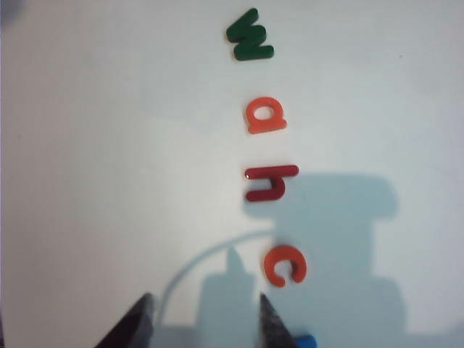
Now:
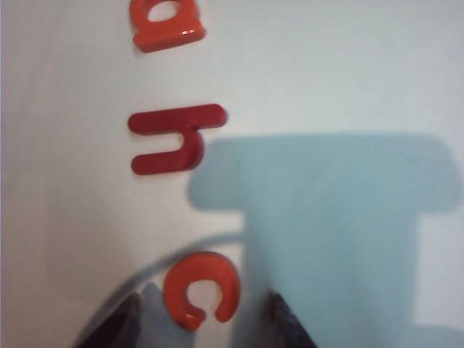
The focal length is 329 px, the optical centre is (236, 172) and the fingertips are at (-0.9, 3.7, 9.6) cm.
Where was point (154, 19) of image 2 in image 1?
[259, 118]
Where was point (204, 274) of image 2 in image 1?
[286, 256]
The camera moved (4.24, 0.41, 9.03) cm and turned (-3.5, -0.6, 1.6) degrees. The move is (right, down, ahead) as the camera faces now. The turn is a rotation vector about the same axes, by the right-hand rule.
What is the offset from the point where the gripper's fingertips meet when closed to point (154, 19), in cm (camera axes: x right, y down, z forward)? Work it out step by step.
Match in image 1: (259, 118)
Lens distortion: small
Without the rotation = (259, 118) rotated by (3.5, 0.6, -1.6) degrees = (261, 96)
Parallax in x = 261 - 154 = 107 px
Pixels from centre = 261 - 236 = 25 px
Depth = (focal length * move right - pixels from centre * move ahead) / parallax = (329 * 4.24 - 25 * 9.03) / 107 = (1394.96 - 225.75) / 107 = 1169.21 / 107 = 10.9 cm
Right of the camera = (x - centre x) * depth / focal length = (154 - 236) * 10.9 / 329 = -2.7 cm
Down from the camera = (y - centre y) * depth / focal length = (19 - 172) * 10.9 / 329 = -5.1 cm
Offset = (right, down, depth) - fingertips = (-2.7, -5.1, 10.9) - (-0.9, 3.7, 9.6) = (-1.8, -8.8, 1.3) cm
Between the fingers? no
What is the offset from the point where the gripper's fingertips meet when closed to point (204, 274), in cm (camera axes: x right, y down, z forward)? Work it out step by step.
Match in image 1: (286, 256)
Lens distortion: small
Without the rotation = (286, 256) rotated by (3.5, 0.6, -1.6) degrees = (291, 234)
Parallax in x = 291 - 204 = 87 px
Pixels from centre = 291 - 236 = 55 px
Depth = (focal length * move right - pixels from centre * move ahead) / parallax = (329 * 4.24 - 55 * 9.03) / 87 = (1394.96 - 496.65) / 87 = 898.31 / 87 = 10.3 cm
Right of the camera = (x - centre x) * depth / focal length = (204 - 236) * 10.3 / 329 = -1.0 cm
Down from the camera = (y - centre y) * depth / focal length = (274 - 172) * 10.3 / 329 = 3.2 cm
Offset = (right, down, depth) - fingertips = (-1.0, 3.2, 10.3) - (-0.9, 3.7, 9.6) = (-0.1, -0.5, 0.7) cm
Between the fingers? maybe
